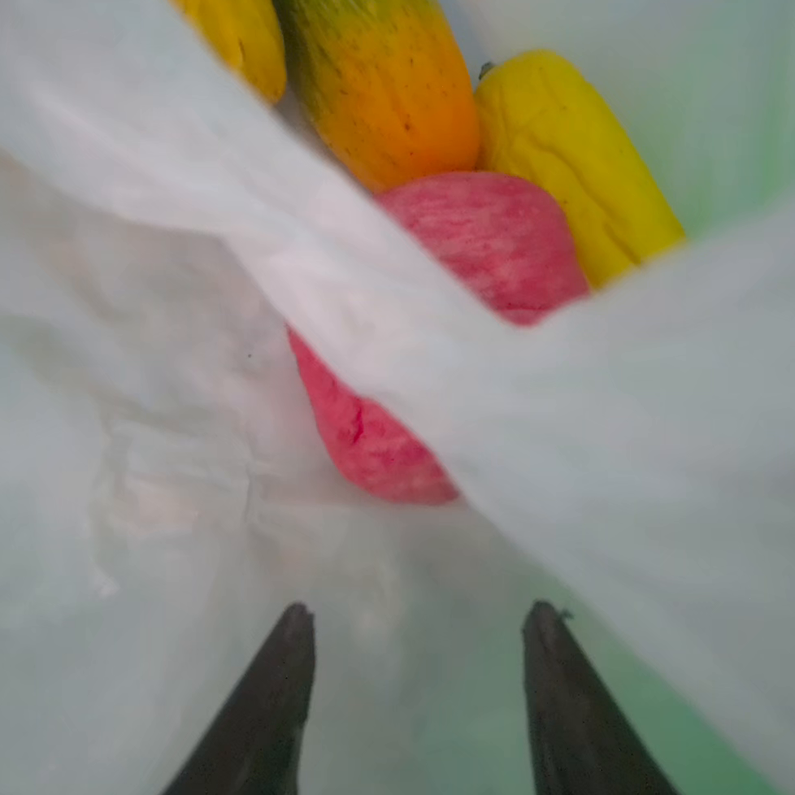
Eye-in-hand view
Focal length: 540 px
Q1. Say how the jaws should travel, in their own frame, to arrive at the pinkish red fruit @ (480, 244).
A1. Right: 15 mm; up: 49 mm; forward: 48 mm.

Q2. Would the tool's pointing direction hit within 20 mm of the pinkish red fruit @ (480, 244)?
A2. No.

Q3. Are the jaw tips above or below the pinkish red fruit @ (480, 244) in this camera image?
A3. Below.

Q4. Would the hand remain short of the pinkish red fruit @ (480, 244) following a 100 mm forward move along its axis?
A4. No.

